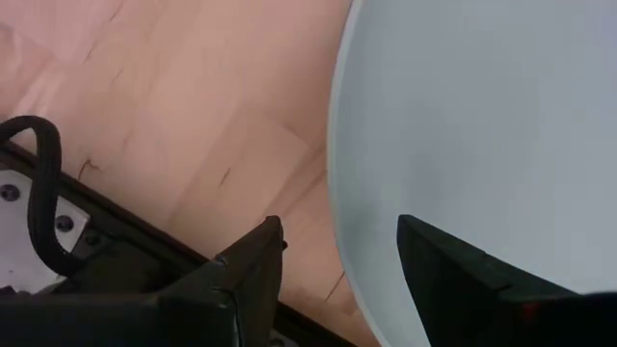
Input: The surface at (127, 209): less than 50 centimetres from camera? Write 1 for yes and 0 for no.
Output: 1
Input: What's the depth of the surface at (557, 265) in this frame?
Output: 17.4 centimetres
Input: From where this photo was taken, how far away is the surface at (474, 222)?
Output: 16.4 centimetres
